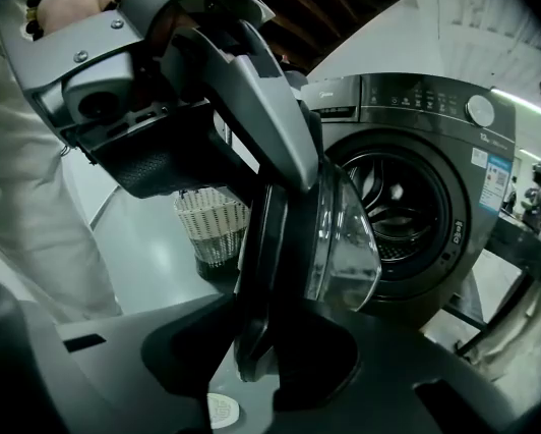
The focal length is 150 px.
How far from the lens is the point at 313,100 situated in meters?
0.411

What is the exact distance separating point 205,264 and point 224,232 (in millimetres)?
211

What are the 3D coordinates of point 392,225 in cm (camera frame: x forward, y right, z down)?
(72.8, 64.9, 4.5)

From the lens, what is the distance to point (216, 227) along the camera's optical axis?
2.096 feet

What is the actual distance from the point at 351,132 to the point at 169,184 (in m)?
0.450

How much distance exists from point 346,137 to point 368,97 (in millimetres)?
120

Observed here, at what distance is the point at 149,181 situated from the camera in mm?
85

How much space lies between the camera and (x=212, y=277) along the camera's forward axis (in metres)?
0.760

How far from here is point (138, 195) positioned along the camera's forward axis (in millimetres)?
85

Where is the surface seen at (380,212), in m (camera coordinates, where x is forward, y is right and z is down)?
(0.752, 0.591, -0.024)

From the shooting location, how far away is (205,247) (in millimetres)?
662

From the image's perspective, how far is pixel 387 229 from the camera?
751mm

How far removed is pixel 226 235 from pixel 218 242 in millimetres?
50

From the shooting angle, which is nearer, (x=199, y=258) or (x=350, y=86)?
(x=350, y=86)

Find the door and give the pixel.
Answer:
[333, 245]

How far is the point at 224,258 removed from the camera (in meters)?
0.727
